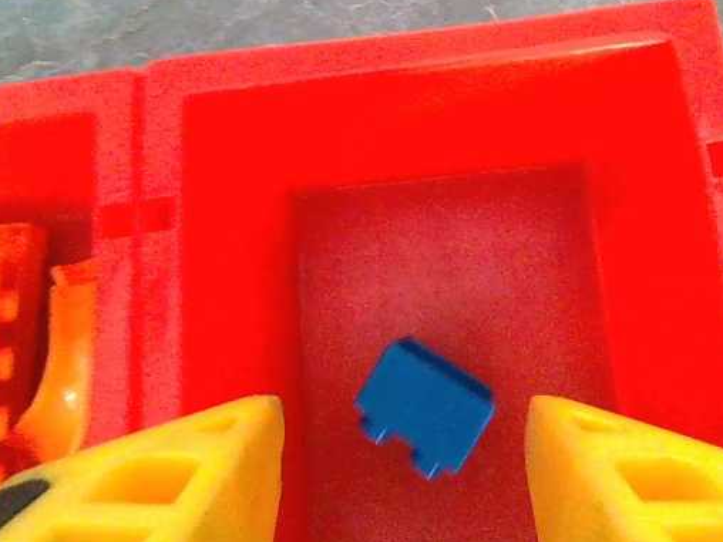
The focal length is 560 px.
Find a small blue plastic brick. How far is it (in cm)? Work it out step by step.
Location: (416, 397)
Edge pixels: (370, 377), (474, 443)
Apparent size = sqrt((474 - 370)^2 + (443 - 377)^2) = 123 px
True size: about 3.2 cm
Depth = focal length * true size / apparent size = 560 * 3.2 / 123 = 14.6 cm
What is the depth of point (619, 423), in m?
0.08
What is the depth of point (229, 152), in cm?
13.3
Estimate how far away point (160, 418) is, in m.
0.10
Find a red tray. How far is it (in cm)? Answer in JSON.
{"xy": [527, 197], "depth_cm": 18.2}
